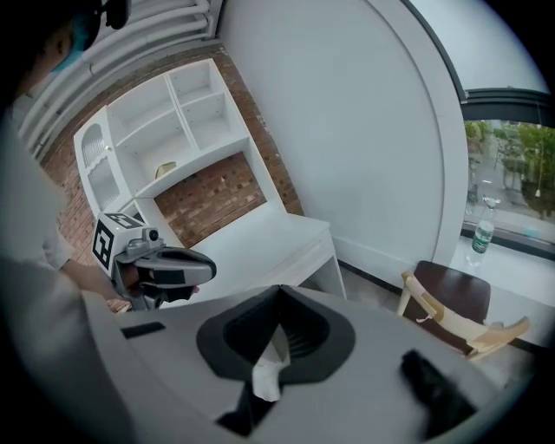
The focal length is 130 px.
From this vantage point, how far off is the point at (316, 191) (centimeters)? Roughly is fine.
98 centimetres.
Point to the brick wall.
(212, 195)
